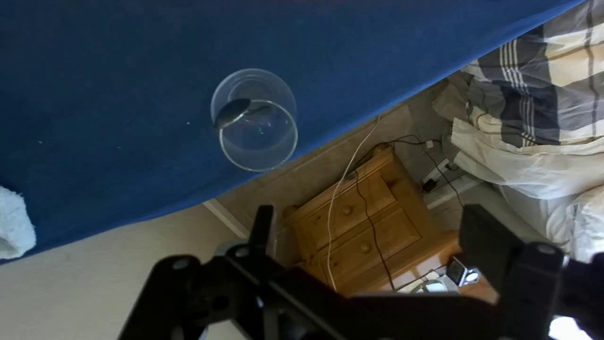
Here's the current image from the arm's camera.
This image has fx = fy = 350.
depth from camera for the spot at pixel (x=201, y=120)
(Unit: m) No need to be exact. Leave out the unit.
0.40
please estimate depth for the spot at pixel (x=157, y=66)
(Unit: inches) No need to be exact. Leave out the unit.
14
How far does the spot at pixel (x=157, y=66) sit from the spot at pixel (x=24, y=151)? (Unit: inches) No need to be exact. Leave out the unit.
7
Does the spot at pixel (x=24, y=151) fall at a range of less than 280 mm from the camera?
nope
